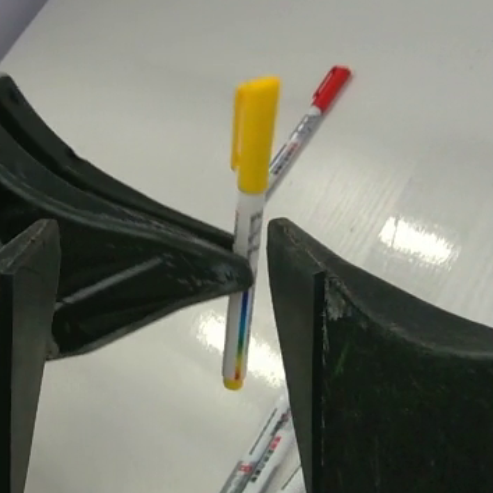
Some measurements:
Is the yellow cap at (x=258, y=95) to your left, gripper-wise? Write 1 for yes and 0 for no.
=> 0
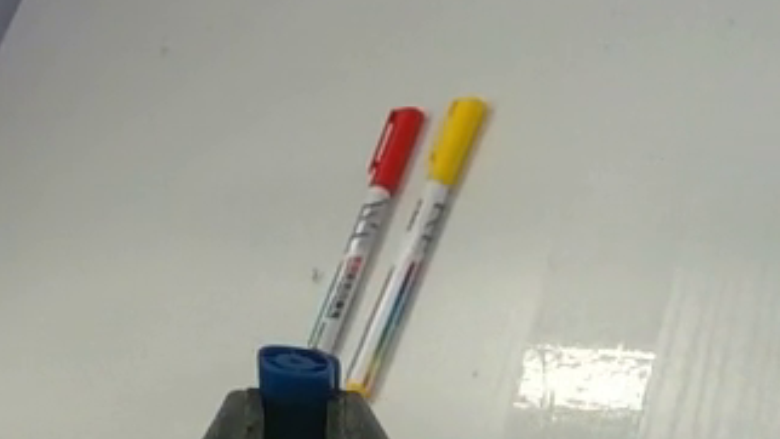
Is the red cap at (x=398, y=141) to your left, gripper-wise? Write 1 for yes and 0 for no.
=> 0
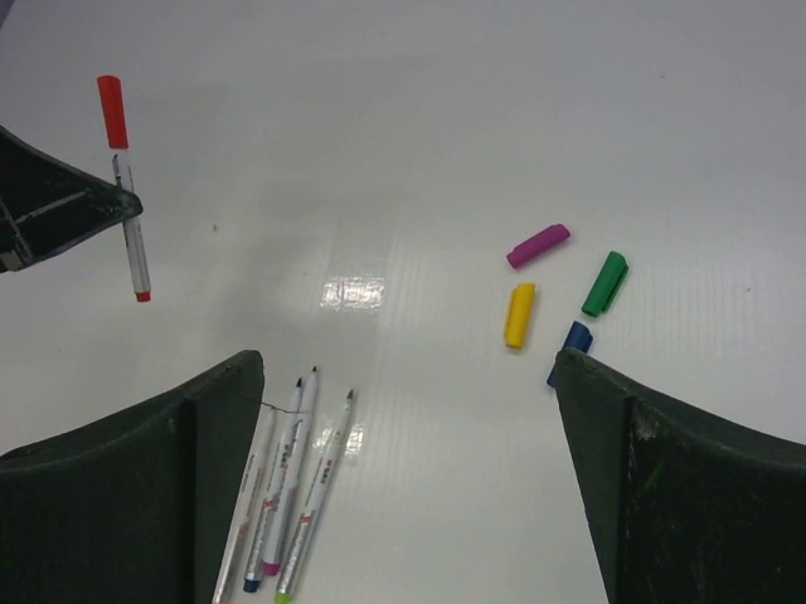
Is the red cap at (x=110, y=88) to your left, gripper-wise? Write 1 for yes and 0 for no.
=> 1
